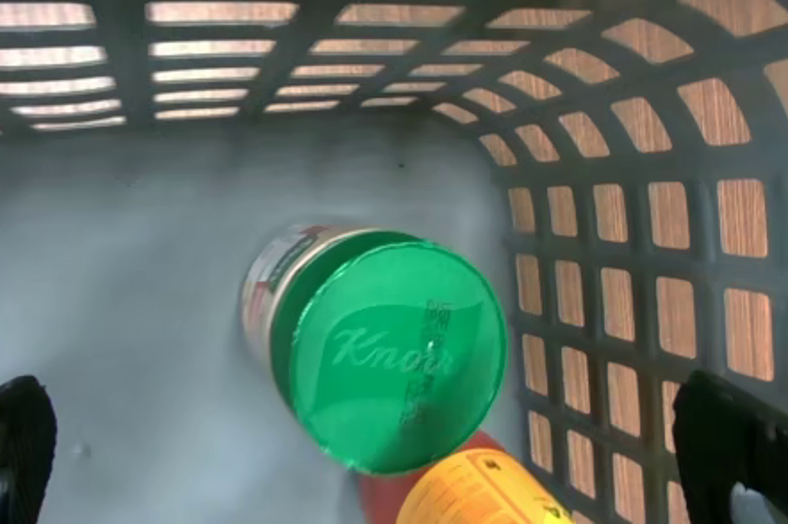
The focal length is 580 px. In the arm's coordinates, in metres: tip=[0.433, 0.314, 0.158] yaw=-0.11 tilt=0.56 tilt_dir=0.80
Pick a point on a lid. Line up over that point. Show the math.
Lid: pixel (398, 353)
Where the gripper would land: (290, 329)
Offset right in the image ≈ 0.028 m
Offset up in the image ≈ -0.008 m
Image right, in the arm's axes = (cos(yaw), sin(yaw)) = (cos(-0.11), sin(-0.11)) = (0.994, -0.110)
Image up, in the arm's axes = (-sin(yaw), cos(yaw)) = (0.110, 0.994)
Move = offset right × image right + offset up × image up = 0.028 × (0.994, -0.110) + (-0.008) × (0.110, 0.994) = (0.027, -0.011) m
New position = tip + move = (0.433, 0.314) + (0.027, -0.011) = (0.460, 0.303) m
Length of the move = √(0.027² + (-0.011)²) = 0.029 m
Lined up to begin with (within 0.02 m)? 0.029 ≥ 0.02, so no
